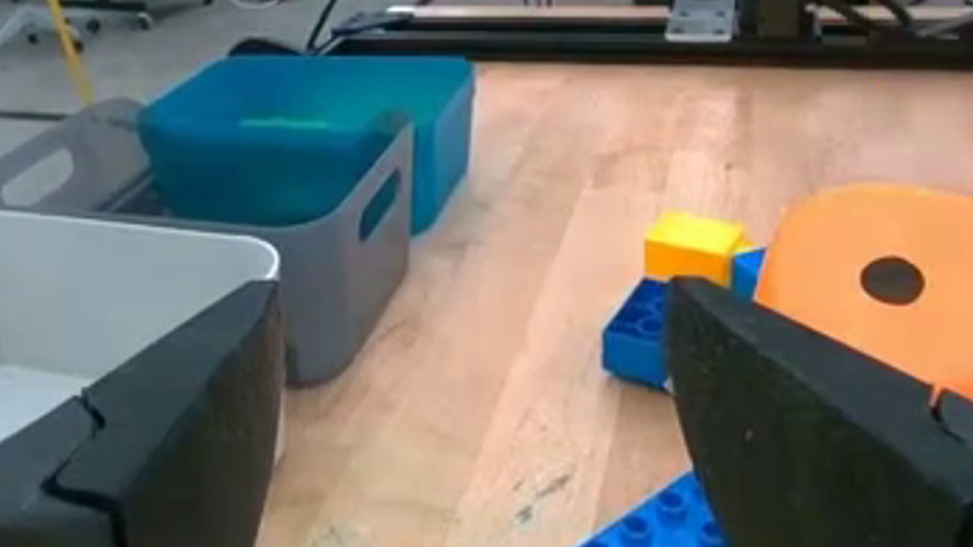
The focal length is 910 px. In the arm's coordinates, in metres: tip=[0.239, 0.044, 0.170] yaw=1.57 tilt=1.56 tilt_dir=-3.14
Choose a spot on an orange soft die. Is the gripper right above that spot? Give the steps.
Orange soft die: pixel (915, 270)
Spot straight below the gripper: below the image
Gap right in the image: about 0.141 m
Gap up in the image: about 0.145 m
Image right, in the arm's axes = (cos(yaw), sin(yaw)) = (cos(1.57), sin(1.57)) = (0.001, 1.000)
Image up, in the arm's axes = (-sin(yaw), cos(yaw)) = (-1.000, 0.001)
Move = gap right * image right + gap up * image up = 0.141 * (0.001, 1.000) + 0.145 * (-1.000, 0.001) = (-0.145, 0.141) m
Target = tip + move = (0.239, 0.044) + (-0.145, 0.141) = (0.094, 0.185) m
Distance to move = sqrt((-0.145)^2 + 0.141^2) = 0.202 m
Lined up (within 0.02 m)? 0.202 >= 0.02, so no
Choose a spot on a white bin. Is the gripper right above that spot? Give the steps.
White bin: pixel (18, 304)
Spot straight below the gripper: below the image
Gap right in the image: about -0.187 m
Gap up in the image: about 0.259 m
Image right, in the arm's axes = (cos(yaw), sin(yaw)) = (cos(1.57), sin(1.57)) = (0.001, 1.000)
Image up, in the arm's axes = (-sin(yaw), cos(yaw)) = (-1.000, 0.001)
Move = gap right * image right + gap up * image up = -0.187 * (0.001, 1.000) + 0.259 * (-1.000, 0.001) = (-0.259, -0.187) m
Target = tip + move = (0.239, 0.044) + (-0.259, -0.187) = (-0.020, -0.143) m
Distance to move = sqrt((-0.259)^2 + (-0.187)^2) = 0.319 m
Lined up (within 0.02 m)? 0.319 >= 0.02, so no
